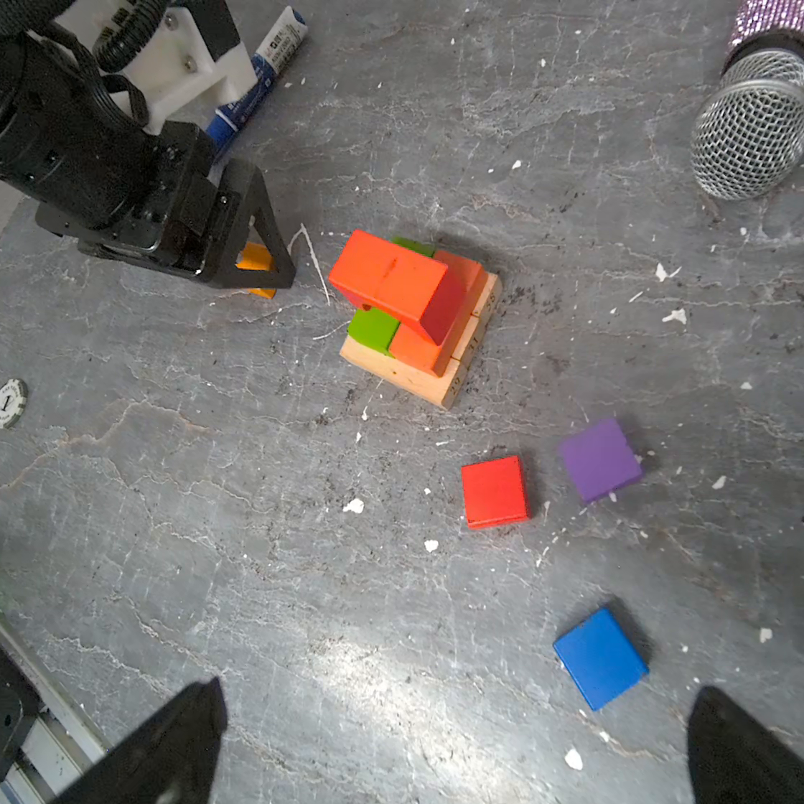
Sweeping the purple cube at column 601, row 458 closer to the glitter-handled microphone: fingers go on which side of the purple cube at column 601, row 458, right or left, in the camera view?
left
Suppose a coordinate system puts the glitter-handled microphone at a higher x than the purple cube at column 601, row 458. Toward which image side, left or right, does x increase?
right
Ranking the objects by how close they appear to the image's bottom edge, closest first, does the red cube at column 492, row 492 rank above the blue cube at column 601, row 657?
no
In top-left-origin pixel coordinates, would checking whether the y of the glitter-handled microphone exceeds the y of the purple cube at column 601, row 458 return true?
no
